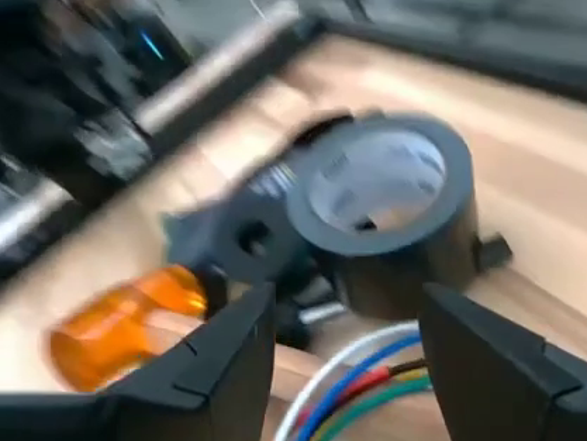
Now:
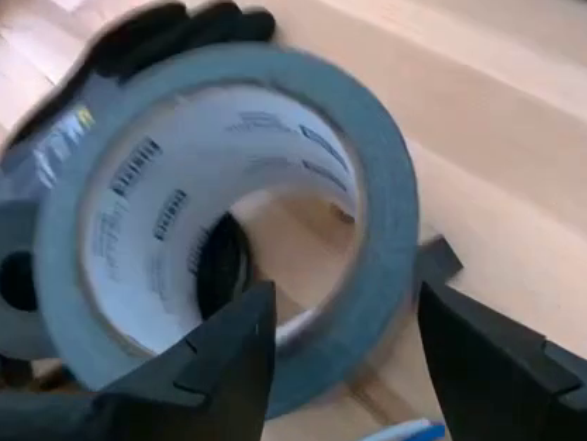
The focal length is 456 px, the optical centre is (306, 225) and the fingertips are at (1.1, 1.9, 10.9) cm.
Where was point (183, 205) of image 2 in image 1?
[349, 199]
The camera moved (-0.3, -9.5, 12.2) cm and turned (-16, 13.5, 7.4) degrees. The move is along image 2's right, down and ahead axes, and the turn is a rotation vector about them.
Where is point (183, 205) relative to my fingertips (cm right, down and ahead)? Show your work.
Same point in image 1: (349, 199)
Lens distortion: small
Corrected for the turn = (349, 199) rotated by (16, -13.5, -7.4) degrees = (227, 66)
Shift in y = 66 − 205 = -139 px
Pixels from centre = 66 − 225 = -159 px
Depth = (focal length × move down − pixels from centre × move ahead) / shift = (456 × (-9.5) − (-159) × 12.2) / (-139) = (-4332 − (-1939.8)) / (-139) = -2392.2 / (-139) = 17.2 cm
Right of the camera = (x − centre x) × depth / focal length = (183 − 306) × 17.2 / 456 = -4.6 cm
Down from the camera = (y − centre y) × depth / focal length = (205 − 225) × 17.2 / 456 = -0.8 cm
Offset = (right, down, depth) − fingertips = (-4.6, -0.8, 17.2) − (1.1, 1.9, 10.9) = (-5.7, -2.7, 6.3) cm
Would closing now pinch that exact spot? no
